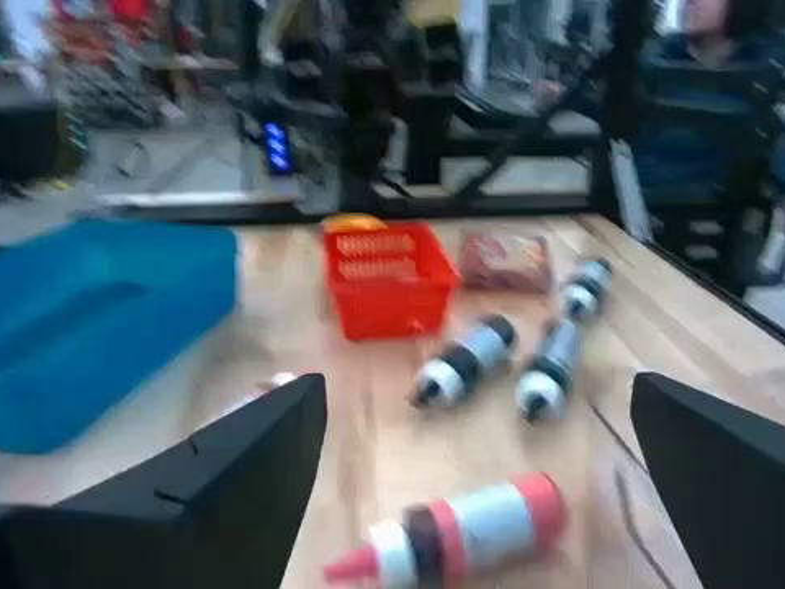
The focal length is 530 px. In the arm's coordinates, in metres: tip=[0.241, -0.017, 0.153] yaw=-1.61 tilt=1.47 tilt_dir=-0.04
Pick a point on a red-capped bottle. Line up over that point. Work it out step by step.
Red-capped bottle: at (453, 524)
Going straight down, the gripper lands: below the image
Gap right in the image: about -0.001 m
Gap up in the image: about 0.089 m
Image right, in the arm's axes = (cos(yaw), sin(yaw)) = (cos(-1.61), sin(-1.61)) = (-0.039, -0.999)
Image up, in the arm's axes = (-sin(yaw), cos(yaw)) = (0.999, -0.039)
Move = gap right * image right + gap up * image up = -0.001 * (-0.039, -0.999) + 0.089 * (0.999, -0.039) = (0.089, -0.002) m
Goal = tip + move = (0.241, -0.017) + (0.089, -0.002) = (0.330, -0.019) m
Length of the move = sqrt(0.089^2 + (-0.002)^2) = 0.089 m
Lined up already (within 0.02 m)? 0.089 >= 0.02, so no
